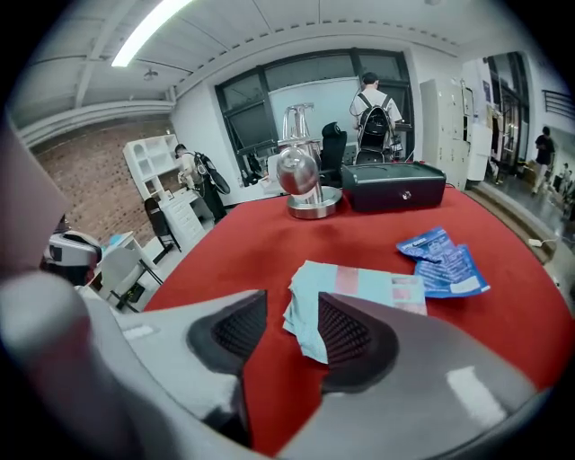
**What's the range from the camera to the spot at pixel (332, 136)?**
1408 mm

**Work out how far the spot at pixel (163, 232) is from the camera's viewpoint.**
1663 mm

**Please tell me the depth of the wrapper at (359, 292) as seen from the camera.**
134 mm

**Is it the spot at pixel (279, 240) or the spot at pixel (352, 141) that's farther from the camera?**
the spot at pixel (352, 141)

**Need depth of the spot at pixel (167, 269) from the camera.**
1526 mm

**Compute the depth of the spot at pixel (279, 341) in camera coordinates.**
115 mm

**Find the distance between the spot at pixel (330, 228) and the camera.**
259 mm

